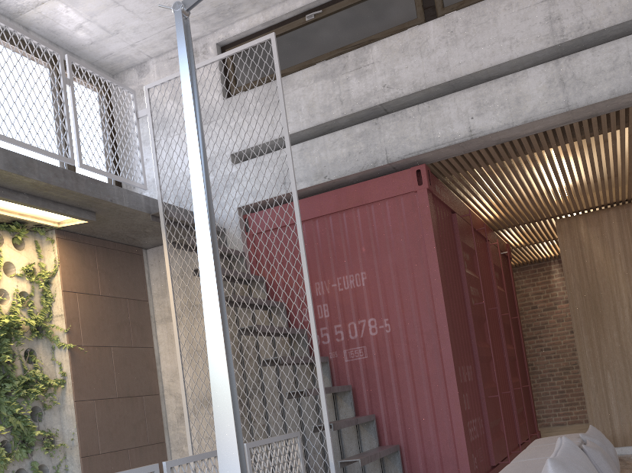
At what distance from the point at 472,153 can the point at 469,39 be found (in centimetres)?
95

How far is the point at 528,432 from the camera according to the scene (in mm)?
8218

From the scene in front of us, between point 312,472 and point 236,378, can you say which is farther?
point 236,378

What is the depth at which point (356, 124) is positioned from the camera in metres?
6.77

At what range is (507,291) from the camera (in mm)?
9825

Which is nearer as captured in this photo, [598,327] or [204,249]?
[204,249]

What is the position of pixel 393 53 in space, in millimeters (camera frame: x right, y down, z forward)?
(687, -1614, 6425)

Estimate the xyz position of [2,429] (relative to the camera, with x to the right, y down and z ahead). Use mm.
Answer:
(-2442, 1489, 4962)

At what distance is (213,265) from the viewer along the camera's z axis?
2338 mm

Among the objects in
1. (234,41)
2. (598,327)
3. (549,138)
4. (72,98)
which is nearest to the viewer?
(72,98)

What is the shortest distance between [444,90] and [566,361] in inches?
320

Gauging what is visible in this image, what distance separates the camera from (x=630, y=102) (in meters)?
5.73

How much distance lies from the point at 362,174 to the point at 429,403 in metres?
2.21

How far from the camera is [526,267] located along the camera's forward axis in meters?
13.3

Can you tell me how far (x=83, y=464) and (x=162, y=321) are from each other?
73.3 inches

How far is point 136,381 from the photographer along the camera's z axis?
6542mm

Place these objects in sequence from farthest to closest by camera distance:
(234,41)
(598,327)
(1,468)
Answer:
(598,327) > (234,41) > (1,468)

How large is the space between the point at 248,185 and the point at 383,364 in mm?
2247

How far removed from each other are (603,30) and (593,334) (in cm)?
451

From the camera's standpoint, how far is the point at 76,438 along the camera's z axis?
223 inches

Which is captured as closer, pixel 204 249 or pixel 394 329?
pixel 204 249

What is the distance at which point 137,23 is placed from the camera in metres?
6.96

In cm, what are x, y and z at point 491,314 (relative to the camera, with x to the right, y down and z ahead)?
(214, 96, 821)
